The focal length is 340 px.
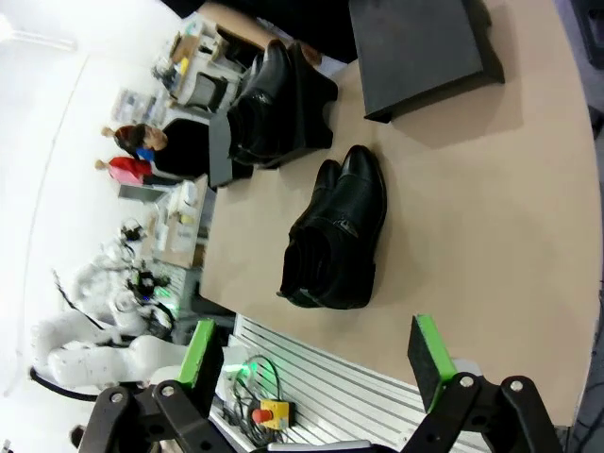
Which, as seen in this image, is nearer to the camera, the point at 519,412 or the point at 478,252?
the point at 519,412

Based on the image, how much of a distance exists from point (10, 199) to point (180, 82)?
2886mm

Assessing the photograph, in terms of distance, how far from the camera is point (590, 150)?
260 mm

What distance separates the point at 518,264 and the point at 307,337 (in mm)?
408

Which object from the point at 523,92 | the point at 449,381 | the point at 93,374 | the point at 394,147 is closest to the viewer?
the point at 449,381

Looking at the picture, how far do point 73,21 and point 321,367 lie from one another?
5558mm

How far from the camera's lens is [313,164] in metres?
0.721

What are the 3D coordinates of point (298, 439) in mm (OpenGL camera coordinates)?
(-11, -536, -776)

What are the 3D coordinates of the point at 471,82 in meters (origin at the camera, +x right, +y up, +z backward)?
(0.221, 0.198, -0.379)

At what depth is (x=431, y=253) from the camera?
0.426 meters

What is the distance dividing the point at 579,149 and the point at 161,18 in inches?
206.70

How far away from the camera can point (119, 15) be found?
365.0cm

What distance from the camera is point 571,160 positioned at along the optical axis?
0.279 metres

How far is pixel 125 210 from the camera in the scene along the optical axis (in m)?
4.586

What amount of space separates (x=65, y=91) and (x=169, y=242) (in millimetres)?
3799

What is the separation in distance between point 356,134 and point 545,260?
414 millimetres

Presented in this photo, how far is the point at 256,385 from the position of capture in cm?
99.7

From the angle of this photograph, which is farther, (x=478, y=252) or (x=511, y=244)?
(x=478, y=252)

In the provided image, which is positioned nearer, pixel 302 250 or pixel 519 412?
pixel 519 412

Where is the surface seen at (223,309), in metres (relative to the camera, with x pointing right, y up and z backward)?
(-0.524, -0.498, -2.163)

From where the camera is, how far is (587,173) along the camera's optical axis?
262mm

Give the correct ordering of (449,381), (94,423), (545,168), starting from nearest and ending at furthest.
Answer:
1. (94,423)
2. (449,381)
3. (545,168)

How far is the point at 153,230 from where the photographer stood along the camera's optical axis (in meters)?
3.307
